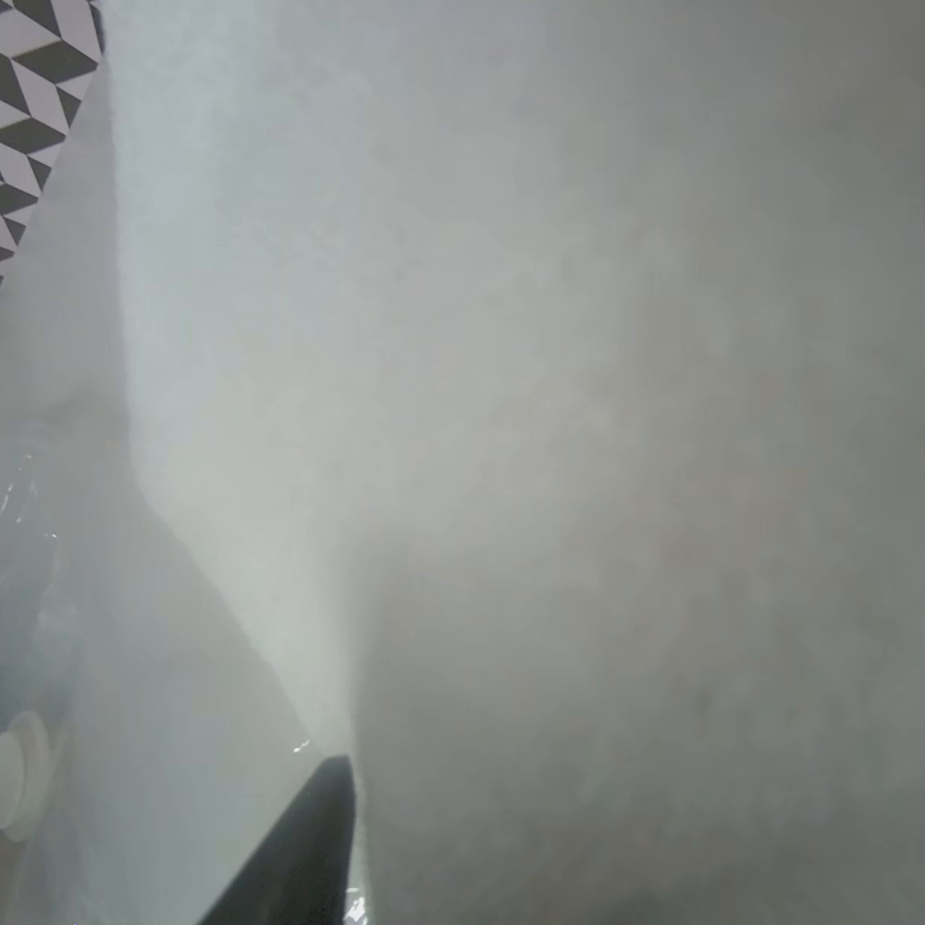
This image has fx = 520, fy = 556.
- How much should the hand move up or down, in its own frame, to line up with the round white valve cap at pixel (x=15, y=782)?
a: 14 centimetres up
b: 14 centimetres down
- b: 14 centimetres down
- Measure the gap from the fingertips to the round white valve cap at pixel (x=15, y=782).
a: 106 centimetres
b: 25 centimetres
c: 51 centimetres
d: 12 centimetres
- b: 25 centimetres
